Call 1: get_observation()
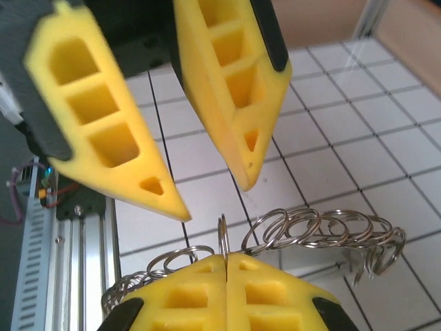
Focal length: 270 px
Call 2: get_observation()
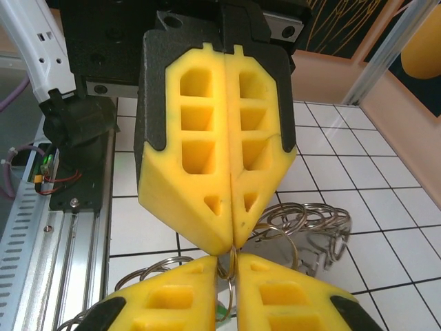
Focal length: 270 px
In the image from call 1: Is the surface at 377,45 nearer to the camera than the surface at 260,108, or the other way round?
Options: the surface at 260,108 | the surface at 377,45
the surface at 260,108
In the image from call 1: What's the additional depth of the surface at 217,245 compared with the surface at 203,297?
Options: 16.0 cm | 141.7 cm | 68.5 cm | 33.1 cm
33.1 cm
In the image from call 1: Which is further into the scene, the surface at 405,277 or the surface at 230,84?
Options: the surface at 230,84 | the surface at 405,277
the surface at 405,277
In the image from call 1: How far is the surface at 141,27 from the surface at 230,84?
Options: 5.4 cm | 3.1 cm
5.4 cm
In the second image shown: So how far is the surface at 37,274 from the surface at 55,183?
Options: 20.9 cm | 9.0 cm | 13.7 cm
13.7 cm
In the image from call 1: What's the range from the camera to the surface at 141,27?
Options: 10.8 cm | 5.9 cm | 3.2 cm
10.8 cm
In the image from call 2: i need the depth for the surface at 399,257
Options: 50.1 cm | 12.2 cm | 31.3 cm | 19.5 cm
50.1 cm
